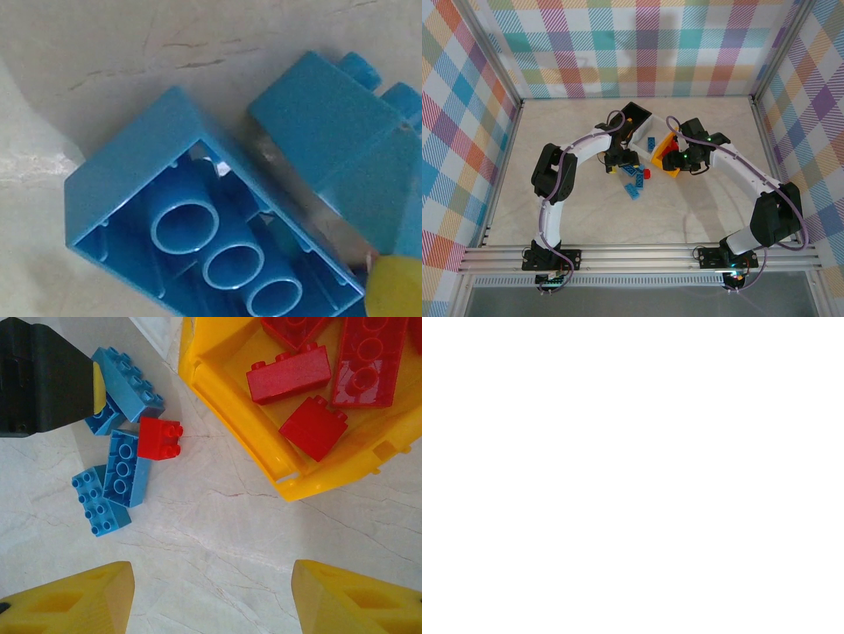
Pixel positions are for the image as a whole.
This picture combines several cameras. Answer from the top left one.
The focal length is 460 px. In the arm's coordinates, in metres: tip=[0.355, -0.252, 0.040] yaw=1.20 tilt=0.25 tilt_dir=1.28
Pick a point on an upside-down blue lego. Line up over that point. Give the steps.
Upside-down blue lego: pixel (216, 251)
Spot straight below the gripper: (176, 279)
Error right in the image: about 0.008 m
Error up in the image: about 0.008 m
Image right, in the arm's axes = (cos(yaw), sin(yaw)) = (cos(1.20), sin(1.20)) = (0.362, 0.932)
Image up, in the arm's axes = (-sin(yaw), cos(yaw)) = (-0.932, 0.362)
Move = error right * image right + error up * image up = 0.008 * (0.362, 0.932) + 0.008 * (-0.932, 0.362) = (-0.005, 0.010) m
Goal = tip + move = (0.355, -0.252) + (-0.005, 0.010) = (0.350, -0.242) m
Distance to move = sqrt((-0.005)^2 + 0.010^2) = 0.011 m
Lined up to begin with (within 0.02 m)? 0.011 < 0.02, so yes
